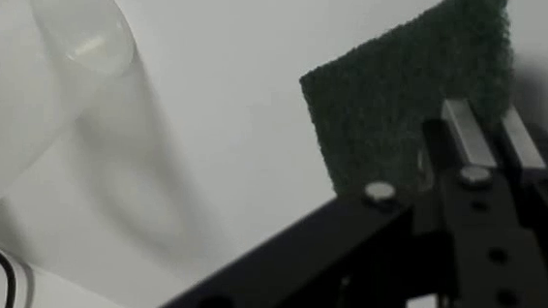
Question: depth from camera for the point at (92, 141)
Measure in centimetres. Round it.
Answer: Approximately 44 cm.

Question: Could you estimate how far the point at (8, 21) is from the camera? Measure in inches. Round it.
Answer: About 12 in.

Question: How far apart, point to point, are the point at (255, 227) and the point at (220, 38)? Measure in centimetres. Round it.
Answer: It comes to 14 cm.

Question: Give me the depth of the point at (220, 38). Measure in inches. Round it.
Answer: Roughly 12 in.

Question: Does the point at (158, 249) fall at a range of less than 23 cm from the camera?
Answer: No

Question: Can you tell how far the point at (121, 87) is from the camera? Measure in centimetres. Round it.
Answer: The depth is 38 cm.

